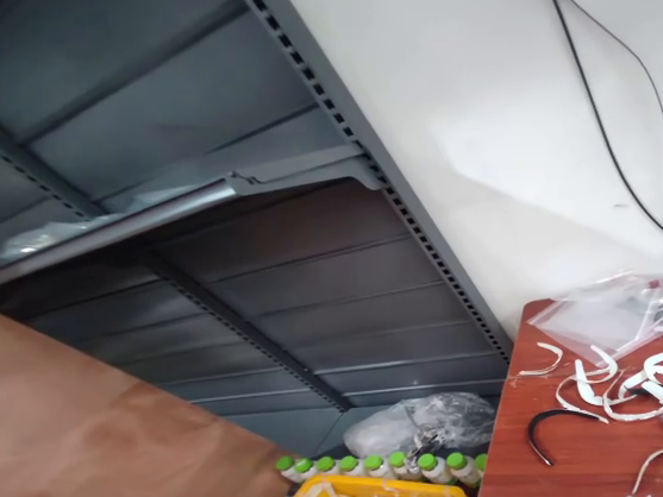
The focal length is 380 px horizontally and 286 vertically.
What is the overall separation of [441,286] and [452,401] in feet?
1.775

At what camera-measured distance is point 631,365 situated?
16.29 inches

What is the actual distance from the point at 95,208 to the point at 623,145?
1.096m

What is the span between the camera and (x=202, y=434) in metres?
1.059

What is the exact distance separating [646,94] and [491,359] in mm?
813

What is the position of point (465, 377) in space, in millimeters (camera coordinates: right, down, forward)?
(354, 491, 1000)

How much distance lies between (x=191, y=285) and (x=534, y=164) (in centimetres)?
97.4

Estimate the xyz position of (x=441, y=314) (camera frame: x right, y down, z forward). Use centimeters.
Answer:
(24.0, 19.9, 87.0)

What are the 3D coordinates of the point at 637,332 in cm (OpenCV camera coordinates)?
(47.5, 16.8, 47.2)

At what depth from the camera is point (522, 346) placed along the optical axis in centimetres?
59.9

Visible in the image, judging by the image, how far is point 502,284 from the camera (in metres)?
0.800

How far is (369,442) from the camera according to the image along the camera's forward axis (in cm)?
99.4

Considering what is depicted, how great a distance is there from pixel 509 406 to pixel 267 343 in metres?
0.891

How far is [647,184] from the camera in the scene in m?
0.514

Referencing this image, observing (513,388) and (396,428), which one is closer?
(513,388)

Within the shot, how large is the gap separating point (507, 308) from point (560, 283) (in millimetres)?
158

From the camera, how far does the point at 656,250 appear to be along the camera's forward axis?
55.6 cm

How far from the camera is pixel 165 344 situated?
1757 millimetres

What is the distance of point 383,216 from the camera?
762 millimetres
